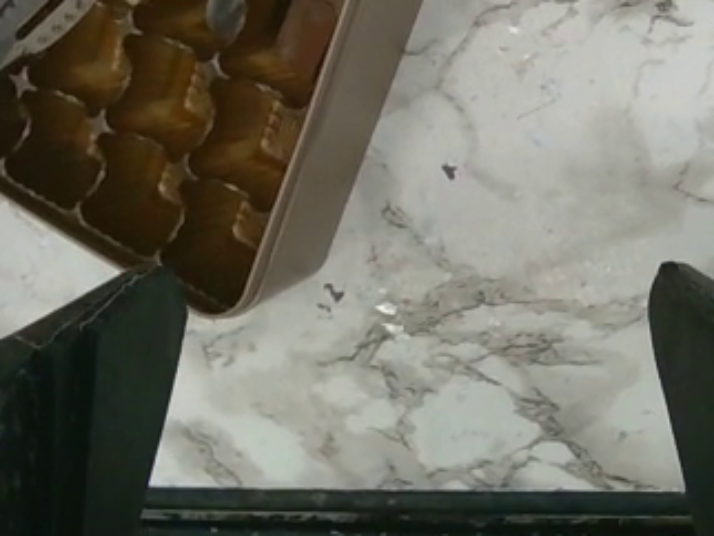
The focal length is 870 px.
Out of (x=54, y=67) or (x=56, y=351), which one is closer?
(x=56, y=351)

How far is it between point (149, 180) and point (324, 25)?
10.1 cm

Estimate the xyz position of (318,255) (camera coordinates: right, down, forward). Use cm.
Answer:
(-1.6, -0.6, 37.8)

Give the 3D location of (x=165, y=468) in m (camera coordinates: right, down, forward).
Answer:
(-0.095, 0.100, 0.462)

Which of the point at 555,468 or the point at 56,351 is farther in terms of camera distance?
the point at 555,468

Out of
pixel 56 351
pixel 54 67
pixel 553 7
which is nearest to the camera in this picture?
pixel 56 351

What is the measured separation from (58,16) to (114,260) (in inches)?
4.07

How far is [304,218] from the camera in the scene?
13.58 inches

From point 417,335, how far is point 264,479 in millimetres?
116

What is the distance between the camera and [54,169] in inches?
15.04

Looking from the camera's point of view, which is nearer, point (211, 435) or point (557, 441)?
point (557, 441)

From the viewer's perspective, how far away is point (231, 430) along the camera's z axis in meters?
0.436

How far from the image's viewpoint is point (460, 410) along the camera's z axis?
0.377 metres

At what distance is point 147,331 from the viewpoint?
0.450 ft

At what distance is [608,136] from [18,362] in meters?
0.259

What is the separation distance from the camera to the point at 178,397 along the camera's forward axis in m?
0.446

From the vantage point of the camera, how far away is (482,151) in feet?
1.122

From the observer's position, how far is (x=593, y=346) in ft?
1.125

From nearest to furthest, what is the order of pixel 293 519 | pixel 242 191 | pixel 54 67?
pixel 242 191 → pixel 54 67 → pixel 293 519

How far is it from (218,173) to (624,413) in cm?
18.7

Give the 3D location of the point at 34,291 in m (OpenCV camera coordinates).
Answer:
(-0.166, 0.011, 0.471)

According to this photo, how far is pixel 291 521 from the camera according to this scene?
436 mm

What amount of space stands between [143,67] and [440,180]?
0.129m
